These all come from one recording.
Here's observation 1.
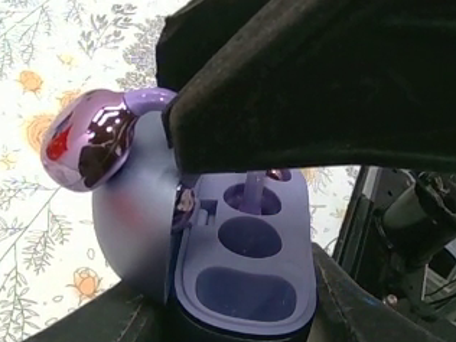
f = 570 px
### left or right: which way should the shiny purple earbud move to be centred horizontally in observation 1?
right

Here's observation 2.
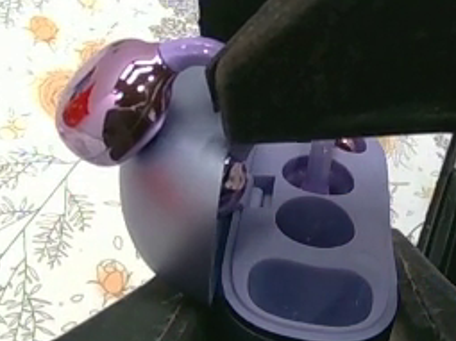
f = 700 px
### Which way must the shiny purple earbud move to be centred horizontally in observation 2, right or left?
right

